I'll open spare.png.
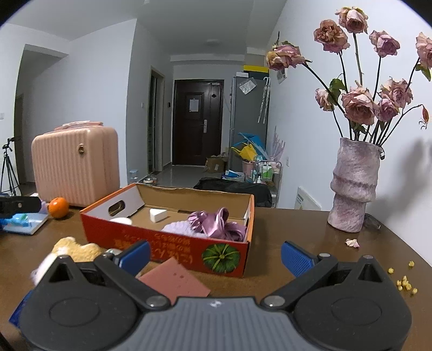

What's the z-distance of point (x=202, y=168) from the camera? That's 4.58 meters.
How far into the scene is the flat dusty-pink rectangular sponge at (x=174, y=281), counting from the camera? Maybe 0.22 meters.
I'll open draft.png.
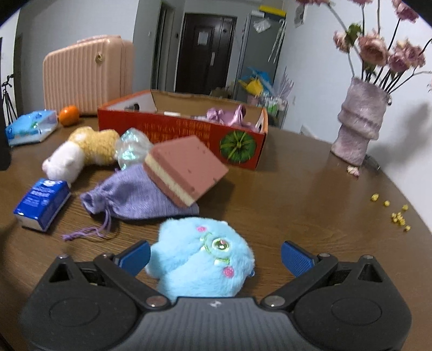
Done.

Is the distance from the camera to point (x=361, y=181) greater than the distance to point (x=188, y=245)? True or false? True
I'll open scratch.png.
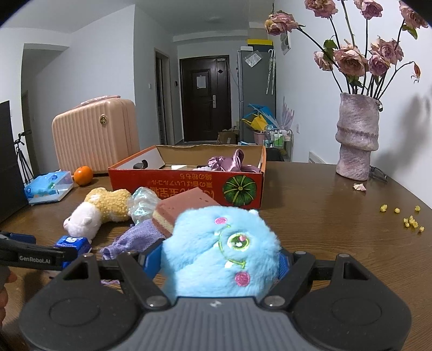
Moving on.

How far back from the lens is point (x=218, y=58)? 3.90 meters, roughly.
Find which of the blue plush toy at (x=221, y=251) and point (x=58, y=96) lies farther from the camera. My answer is point (x=58, y=96).
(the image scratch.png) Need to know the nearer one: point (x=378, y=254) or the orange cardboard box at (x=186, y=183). Looks like point (x=378, y=254).
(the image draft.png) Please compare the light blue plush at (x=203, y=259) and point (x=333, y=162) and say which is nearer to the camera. Pretty sure it's the light blue plush at (x=203, y=259).
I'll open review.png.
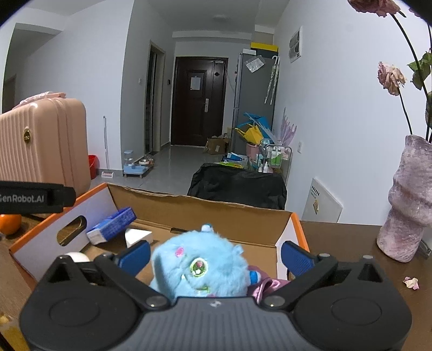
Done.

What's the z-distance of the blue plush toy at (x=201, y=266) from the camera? It's 0.13 meters away.
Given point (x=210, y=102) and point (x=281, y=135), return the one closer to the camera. The closer one is point (x=281, y=135).
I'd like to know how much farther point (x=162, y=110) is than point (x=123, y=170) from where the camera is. Point (x=162, y=110) sits 1.13 meters further back.
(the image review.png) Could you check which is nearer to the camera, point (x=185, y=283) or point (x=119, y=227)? It looks like point (x=185, y=283) is nearer.
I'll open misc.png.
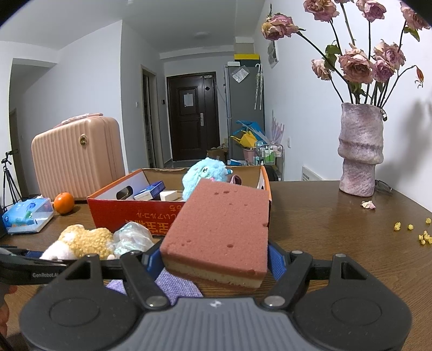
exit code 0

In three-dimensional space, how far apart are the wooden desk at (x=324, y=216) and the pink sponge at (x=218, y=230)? Looks like 0.32 meters.
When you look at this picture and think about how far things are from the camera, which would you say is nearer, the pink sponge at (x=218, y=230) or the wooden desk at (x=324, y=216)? That would be the pink sponge.
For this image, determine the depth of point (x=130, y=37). 2.22 meters or so.
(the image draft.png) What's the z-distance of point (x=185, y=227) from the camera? 0.17 meters.
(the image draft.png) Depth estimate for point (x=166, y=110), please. Close to 0.53 meters.
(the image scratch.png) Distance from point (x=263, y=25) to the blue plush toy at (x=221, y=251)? Roughly 4.00 meters in a straight line.
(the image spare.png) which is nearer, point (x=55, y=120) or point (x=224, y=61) That would be point (x=55, y=120).
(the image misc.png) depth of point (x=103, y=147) Around 0.47 meters.
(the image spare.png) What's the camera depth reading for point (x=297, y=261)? Approximately 0.11 meters.
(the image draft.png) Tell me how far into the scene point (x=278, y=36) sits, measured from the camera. Looks like 2.08 meters.
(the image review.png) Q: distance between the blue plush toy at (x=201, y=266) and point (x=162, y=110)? Approximately 4.11 meters.
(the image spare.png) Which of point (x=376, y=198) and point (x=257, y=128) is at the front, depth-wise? Going with point (x=376, y=198).
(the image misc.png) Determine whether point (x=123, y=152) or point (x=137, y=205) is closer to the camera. The closer one is point (x=137, y=205).
